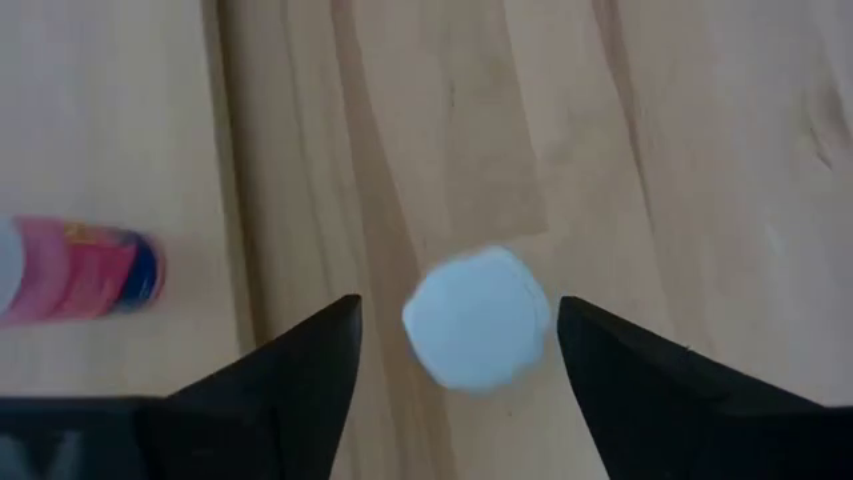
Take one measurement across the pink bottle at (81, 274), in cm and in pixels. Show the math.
True span: about 3.7 cm
Endpoints: (81, 224), (81, 318)
Span in pixels = 318 - 224 = 94 px
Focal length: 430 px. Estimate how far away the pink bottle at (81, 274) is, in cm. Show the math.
Distance from the camera = focal length * true span / span in pixels = 430 * 3.7 / 94 = 16.9 cm
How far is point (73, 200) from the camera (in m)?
0.197
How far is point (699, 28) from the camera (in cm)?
20.7
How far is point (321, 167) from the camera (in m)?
0.229
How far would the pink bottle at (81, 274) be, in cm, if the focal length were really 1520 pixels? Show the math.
Distance from the camera = focal length * true span / span in pixels = 1520 * 3.7 / 94 = 59.8 cm
